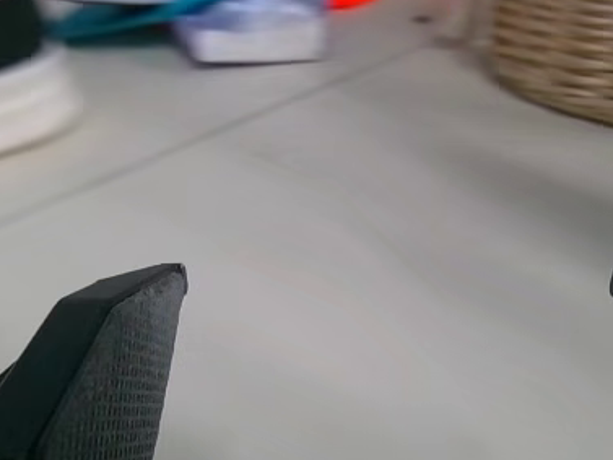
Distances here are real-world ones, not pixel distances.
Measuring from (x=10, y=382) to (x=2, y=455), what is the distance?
0.033 feet

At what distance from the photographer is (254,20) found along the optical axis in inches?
16.75

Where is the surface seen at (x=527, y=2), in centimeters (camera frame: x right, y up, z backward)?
(13.4, 13.8, -38.4)

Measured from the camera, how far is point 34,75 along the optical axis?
1.071ft

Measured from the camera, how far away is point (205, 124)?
1.205ft

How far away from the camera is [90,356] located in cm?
6.9

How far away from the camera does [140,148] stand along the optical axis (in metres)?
0.341

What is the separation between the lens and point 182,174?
12.53 inches

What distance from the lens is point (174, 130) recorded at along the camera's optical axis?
0.358m

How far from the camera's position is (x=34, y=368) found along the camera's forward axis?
6.8cm

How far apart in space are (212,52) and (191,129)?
87mm

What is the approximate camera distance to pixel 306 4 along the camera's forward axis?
435mm

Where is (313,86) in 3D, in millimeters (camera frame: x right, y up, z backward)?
(5, 92, -416)

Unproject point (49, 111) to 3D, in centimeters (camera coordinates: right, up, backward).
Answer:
(-13.1, 6.1, -33.7)
